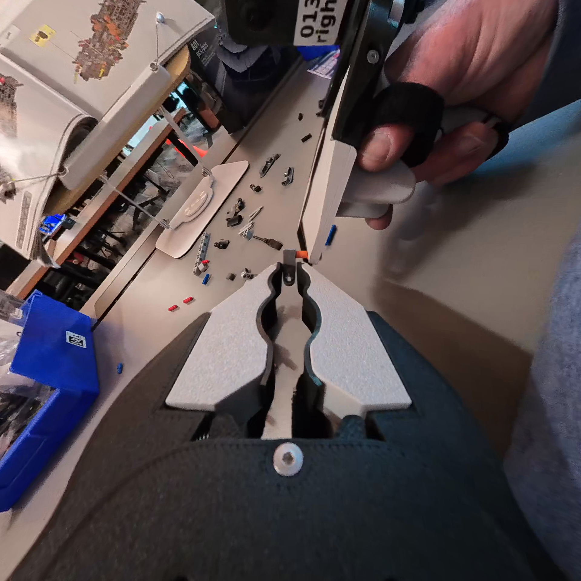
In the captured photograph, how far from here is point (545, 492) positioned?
9.6 cm

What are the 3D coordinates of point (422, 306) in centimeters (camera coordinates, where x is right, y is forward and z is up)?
(8.9, 16.5, -1.1)

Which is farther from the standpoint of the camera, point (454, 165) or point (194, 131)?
point (194, 131)

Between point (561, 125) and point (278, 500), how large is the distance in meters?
0.277

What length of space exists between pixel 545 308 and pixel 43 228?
13.177 ft

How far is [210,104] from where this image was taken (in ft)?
1.830

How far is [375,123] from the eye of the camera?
4.85 inches

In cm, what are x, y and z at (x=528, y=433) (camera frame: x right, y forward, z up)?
(10.7, 10.9, -6.4)

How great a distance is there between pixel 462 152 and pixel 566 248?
0.262 feet

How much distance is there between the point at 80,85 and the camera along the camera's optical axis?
1.095ft

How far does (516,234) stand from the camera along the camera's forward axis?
155 mm

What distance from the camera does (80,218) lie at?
5.594 ft

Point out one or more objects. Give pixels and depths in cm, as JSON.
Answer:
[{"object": "stand", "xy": [115, 130], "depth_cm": 33.4}, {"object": "table", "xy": [471, 251], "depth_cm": 16.4}, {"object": "orange pin", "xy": [301, 253], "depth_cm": 15.1}, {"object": "blue bin", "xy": [47, 393], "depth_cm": 31.2}]

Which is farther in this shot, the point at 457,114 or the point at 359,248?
the point at 359,248

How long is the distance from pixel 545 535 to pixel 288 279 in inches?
5.89

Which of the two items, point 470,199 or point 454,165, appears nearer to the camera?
point 454,165

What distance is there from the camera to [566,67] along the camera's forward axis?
12.2 centimetres

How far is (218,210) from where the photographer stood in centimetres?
43.0
